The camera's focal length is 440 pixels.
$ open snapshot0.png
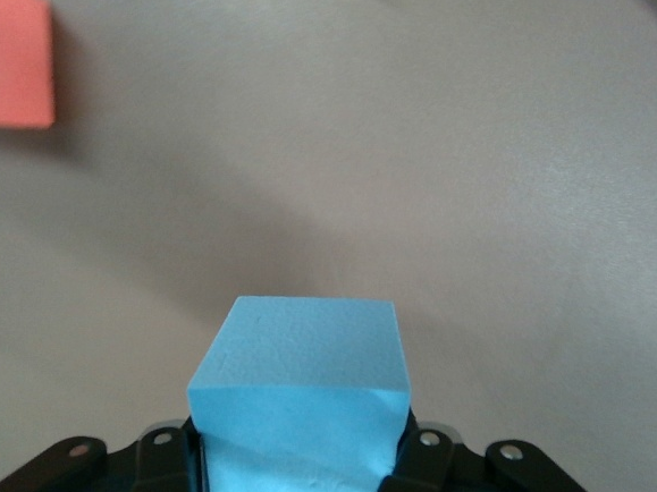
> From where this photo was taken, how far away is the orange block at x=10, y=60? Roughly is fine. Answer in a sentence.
The picture puts the orange block at x=10, y=60 at a depth of 8 inches.
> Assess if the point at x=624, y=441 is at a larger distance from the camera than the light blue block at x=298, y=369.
Yes
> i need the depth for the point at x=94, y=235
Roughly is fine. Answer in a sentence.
The point at x=94, y=235 has a depth from the camera of 10 inches.
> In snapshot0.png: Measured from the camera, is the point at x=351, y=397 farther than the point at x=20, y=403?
No
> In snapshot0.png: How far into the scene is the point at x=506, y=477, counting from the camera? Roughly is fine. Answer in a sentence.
The point at x=506, y=477 appears at a camera distance of 4 inches.
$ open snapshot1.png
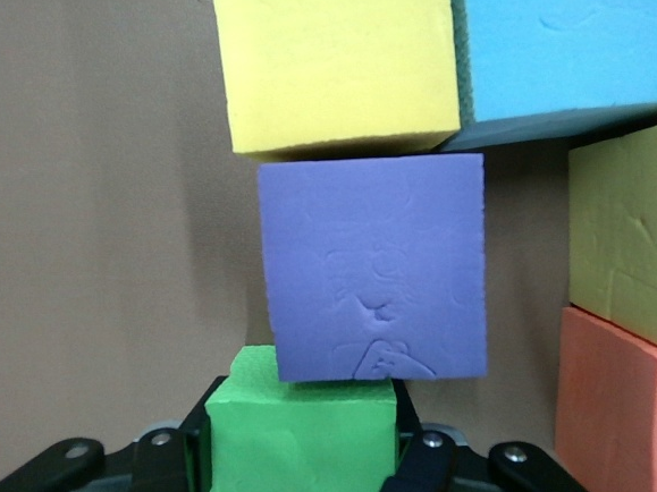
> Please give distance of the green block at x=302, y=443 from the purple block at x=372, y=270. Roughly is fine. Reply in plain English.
Straight-line distance, the green block at x=302, y=443 to the purple block at x=372, y=270: 2 inches.
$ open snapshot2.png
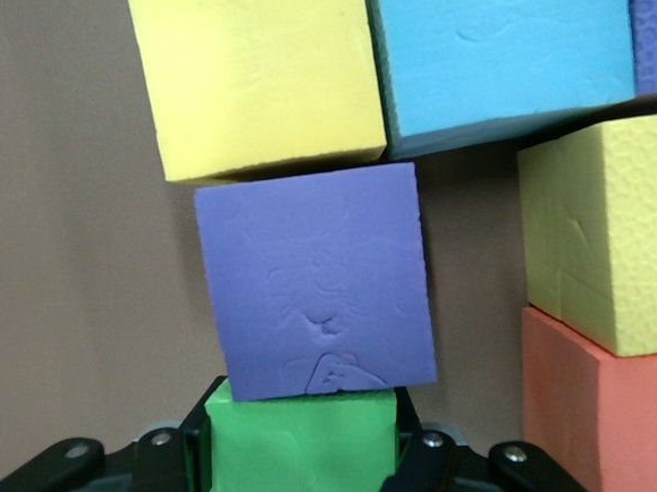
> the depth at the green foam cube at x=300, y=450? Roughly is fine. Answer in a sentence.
In camera coordinates, the green foam cube at x=300, y=450 has a depth of 5 inches.
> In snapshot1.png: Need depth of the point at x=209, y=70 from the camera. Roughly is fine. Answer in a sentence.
The point at x=209, y=70 appears at a camera distance of 7 inches.
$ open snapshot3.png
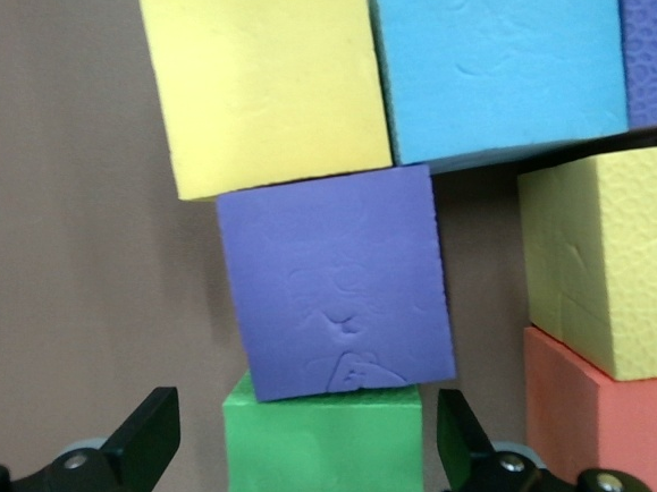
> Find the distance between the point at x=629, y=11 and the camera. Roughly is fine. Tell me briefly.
The point at x=629, y=11 is at a depth of 4 inches.
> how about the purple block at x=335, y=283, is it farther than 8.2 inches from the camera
No
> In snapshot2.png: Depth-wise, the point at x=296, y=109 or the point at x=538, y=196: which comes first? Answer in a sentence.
Comparing the point at x=296, y=109 with the point at x=538, y=196, the nearer to the camera is the point at x=296, y=109.
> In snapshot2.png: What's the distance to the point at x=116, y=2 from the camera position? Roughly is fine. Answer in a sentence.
The camera sees the point at x=116, y=2 at a depth of 7 inches.
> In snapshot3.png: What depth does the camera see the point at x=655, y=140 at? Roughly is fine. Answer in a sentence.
The estimated depth of the point at x=655, y=140 from the camera is 5 inches.
